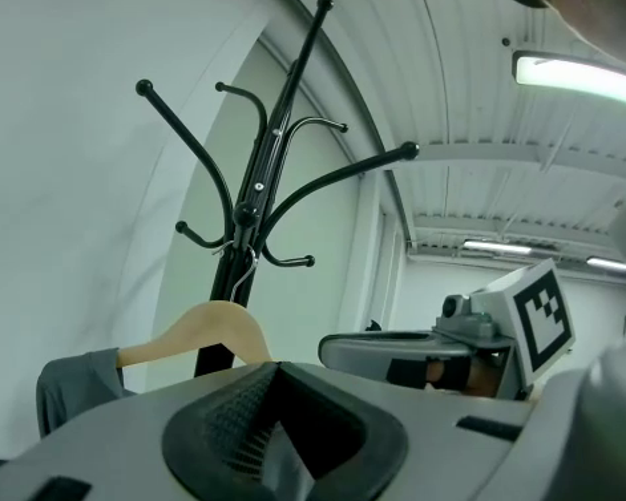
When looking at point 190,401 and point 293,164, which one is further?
point 293,164

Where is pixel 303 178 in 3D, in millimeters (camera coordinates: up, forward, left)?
(433, 1189, 49)

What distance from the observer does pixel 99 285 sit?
0.27 m

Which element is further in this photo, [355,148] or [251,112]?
[355,148]

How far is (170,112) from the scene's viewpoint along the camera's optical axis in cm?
18.6

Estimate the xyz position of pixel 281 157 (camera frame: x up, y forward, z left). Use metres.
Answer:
(0.142, 0.289, 0.045)

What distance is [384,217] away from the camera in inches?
121.75

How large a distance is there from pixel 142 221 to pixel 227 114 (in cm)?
58.0

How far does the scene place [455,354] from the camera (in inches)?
4.52

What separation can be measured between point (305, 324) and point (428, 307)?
13.202 feet

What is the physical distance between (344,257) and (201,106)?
1.57m

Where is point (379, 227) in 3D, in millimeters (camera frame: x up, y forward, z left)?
(328, 2882, -951)

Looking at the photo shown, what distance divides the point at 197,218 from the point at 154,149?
272 mm

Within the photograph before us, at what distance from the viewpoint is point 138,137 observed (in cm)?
33.0

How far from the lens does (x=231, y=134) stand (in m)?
0.71

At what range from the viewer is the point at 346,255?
73.52 inches

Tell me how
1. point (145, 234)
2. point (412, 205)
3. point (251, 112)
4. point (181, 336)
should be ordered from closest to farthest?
point (181, 336) → point (145, 234) → point (251, 112) → point (412, 205)

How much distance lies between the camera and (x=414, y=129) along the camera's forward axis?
1.80 meters

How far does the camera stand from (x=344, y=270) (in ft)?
6.10

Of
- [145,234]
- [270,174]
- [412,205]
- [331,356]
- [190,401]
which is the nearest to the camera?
[190,401]

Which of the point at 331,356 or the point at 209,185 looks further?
the point at 209,185

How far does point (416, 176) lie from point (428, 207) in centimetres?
100.7

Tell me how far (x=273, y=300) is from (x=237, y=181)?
1.931 ft
